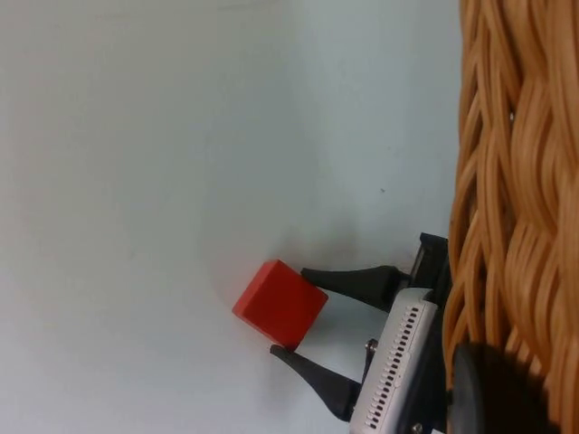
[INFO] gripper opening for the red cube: 5 centimetres
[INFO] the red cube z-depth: 39 centimetres
